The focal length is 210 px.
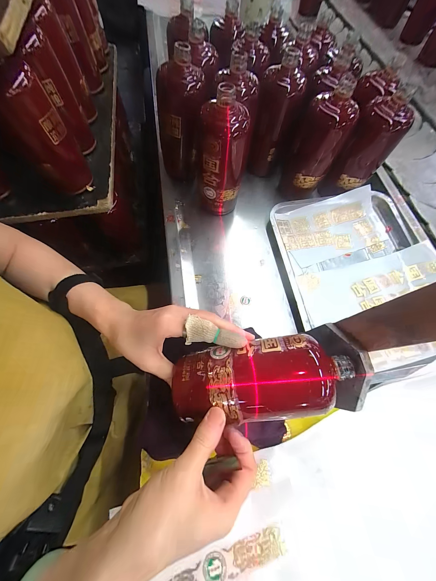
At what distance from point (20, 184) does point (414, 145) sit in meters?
0.881

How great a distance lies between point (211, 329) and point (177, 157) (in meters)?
0.369

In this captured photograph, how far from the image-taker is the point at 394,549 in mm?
255

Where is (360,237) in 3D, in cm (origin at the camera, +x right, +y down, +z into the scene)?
(29.2, -10.9, 43.2)

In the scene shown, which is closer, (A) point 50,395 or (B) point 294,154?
(A) point 50,395

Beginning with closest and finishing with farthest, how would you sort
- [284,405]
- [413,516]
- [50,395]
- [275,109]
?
[50,395] < [284,405] < [413,516] < [275,109]

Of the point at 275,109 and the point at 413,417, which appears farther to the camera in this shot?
the point at 275,109

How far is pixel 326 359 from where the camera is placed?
8.84 inches

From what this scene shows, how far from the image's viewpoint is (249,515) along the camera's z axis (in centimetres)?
25.1

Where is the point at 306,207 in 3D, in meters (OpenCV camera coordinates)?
(0.182, -0.172, 0.437)

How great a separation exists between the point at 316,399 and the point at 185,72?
1.582ft

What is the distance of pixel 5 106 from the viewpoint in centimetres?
26.6

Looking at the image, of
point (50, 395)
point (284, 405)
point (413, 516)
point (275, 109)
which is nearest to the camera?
point (50, 395)

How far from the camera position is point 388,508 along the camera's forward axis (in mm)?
273

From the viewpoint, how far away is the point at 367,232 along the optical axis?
434 millimetres

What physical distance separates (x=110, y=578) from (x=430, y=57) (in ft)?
4.672

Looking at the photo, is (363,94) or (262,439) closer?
(262,439)

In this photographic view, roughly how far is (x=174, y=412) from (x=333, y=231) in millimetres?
432

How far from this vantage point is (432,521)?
10.55 inches

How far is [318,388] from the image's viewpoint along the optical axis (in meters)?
0.211

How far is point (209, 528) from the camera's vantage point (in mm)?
163

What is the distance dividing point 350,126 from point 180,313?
16.15 inches

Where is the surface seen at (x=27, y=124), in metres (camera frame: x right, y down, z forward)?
(-0.266, -0.232, 0.295)
